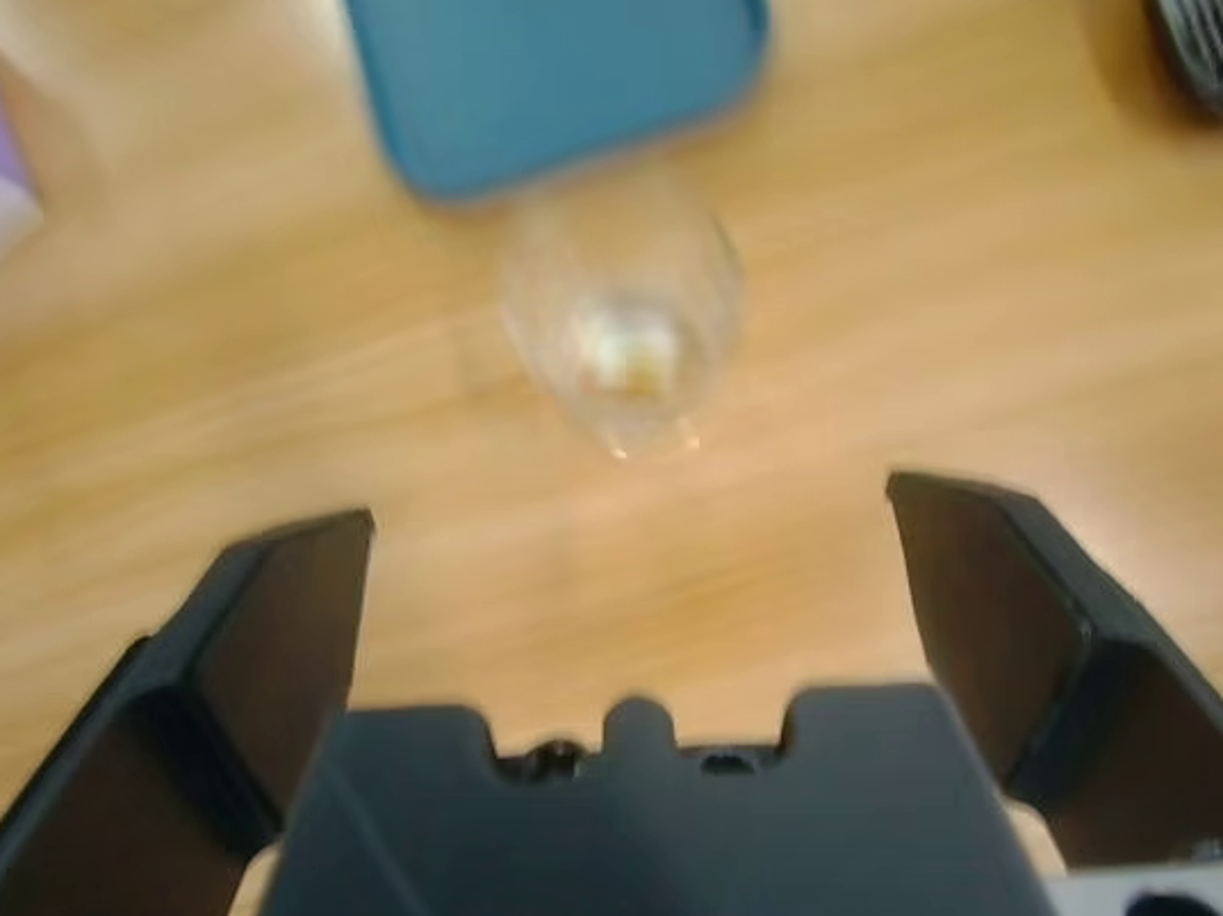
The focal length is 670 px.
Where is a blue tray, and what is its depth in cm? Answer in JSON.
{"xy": [513, 69], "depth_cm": 28.8}
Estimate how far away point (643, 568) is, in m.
0.281
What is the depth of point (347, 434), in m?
0.297
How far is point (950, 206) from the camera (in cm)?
26.9
